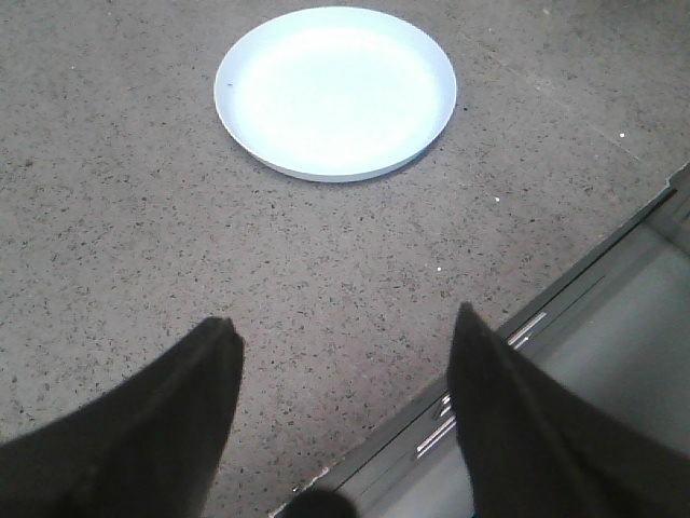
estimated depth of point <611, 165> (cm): 38.3
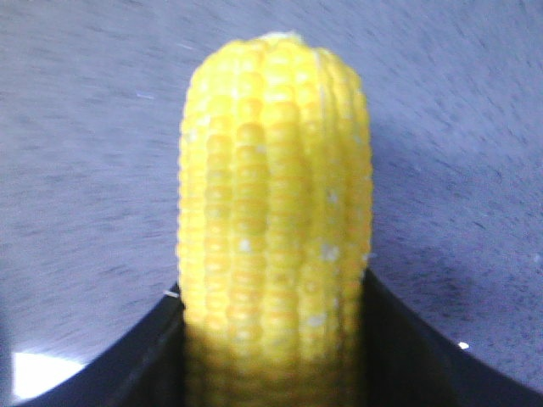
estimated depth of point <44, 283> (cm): 21.1
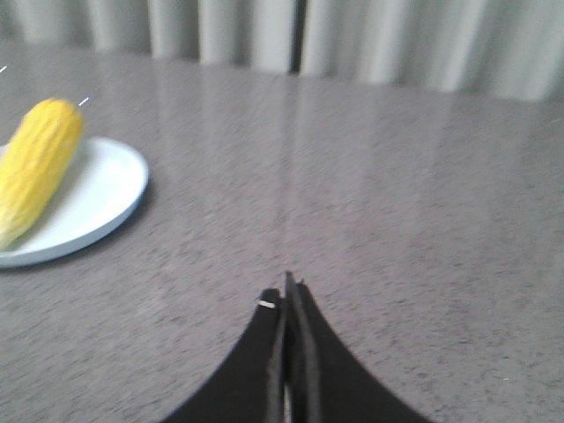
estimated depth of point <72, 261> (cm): 34.3
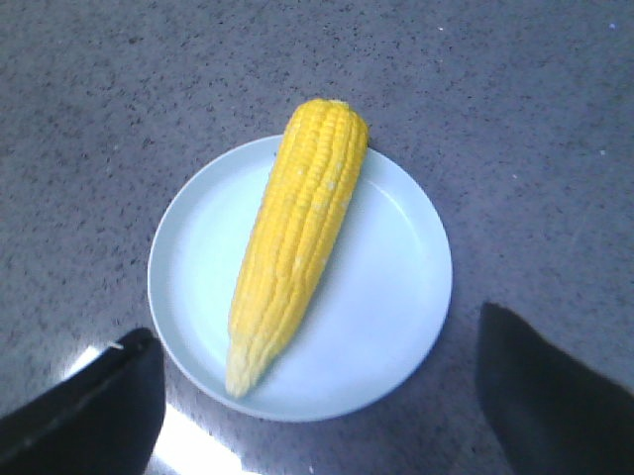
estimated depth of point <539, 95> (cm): 36.2
